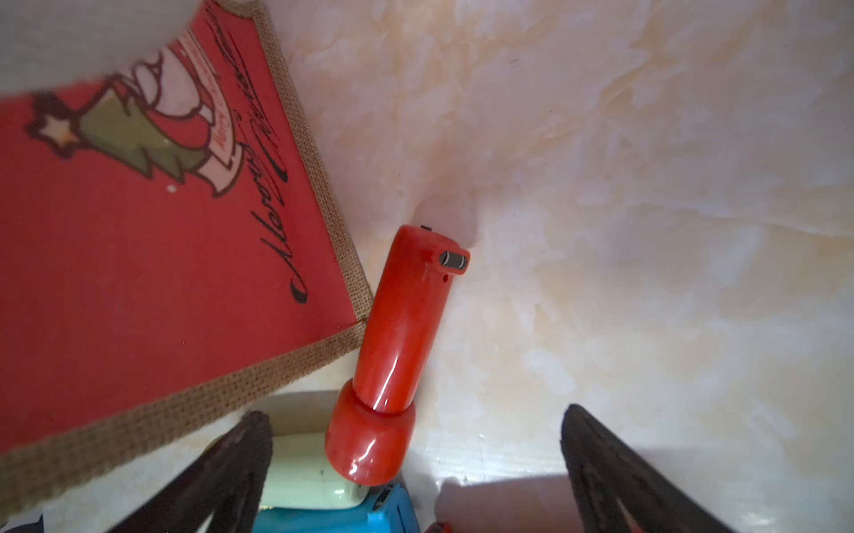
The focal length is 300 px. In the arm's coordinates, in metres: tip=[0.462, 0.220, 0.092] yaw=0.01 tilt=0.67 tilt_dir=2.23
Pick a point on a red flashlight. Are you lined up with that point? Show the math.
Red flashlight: pixel (369, 434)
Going straight down, the gripper lands at: (479, 361)
Error right in the image ≈ -0.045 m
Error up in the image ≈ -0.030 m
Image right, in the arm's axes = (cos(yaw), sin(yaw)) = (cos(0.01), sin(0.01)) = (1.000, 0.010)
Image up, in the arm's axes = (-sin(yaw), cos(yaw)) = (-0.010, 1.000)
Move = error right · image right + error up · image up = -0.045 · (1.000, 0.010) + (-0.030) · (-0.010, 1.000) = (-0.045, -0.030) m
Goal = tip + move = (0.462, 0.220) + (-0.045, -0.030) = (0.417, 0.190) m
Distance to move = √((-0.045)² + (-0.030)²) = 0.054 m
Lined up (within 0.02 m)? 0.054 ≥ 0.02, so no
